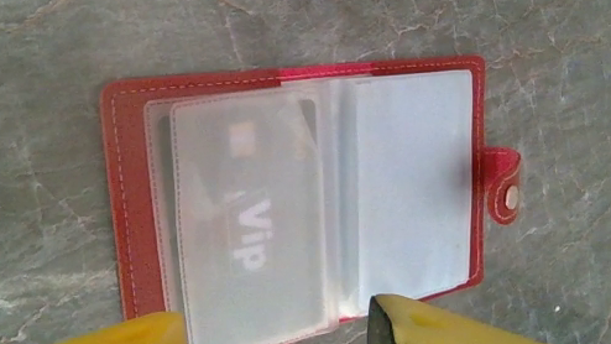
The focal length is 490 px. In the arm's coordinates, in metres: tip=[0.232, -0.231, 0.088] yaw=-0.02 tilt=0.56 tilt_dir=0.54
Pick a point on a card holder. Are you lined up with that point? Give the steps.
Card holder: at (128, 213)
Where the gripper would land: (174, 219)
Gap right in the image ≈ -0.014 m
Gap up in the image ≈ 0.004 m
Image right, in the arm's axes = (cos(yaw), sin(yaw)) = (cos(-0.02), sin(-0.02)) = (1.000, -0.020)
Image up, in the arm's axes = (-sin(yaw), cos(yaw)) = (0.020, 1.000)
Move = gap right * image right + gap up * image up = -0.014 * (1.000, -0.020) + 0.004 * (0.020, 1.000) = (-0.014, 0.004) m
New position = tip + move = (0.232, -0.231) + (-0.014, 0.004) = (0.218, -0.227) m
Length of the move = sqrt((-0.014)^2 + 0.004^2) = 0.015 m
Lined up (within 0.02 m)? 0.015 < 0.02, so yes
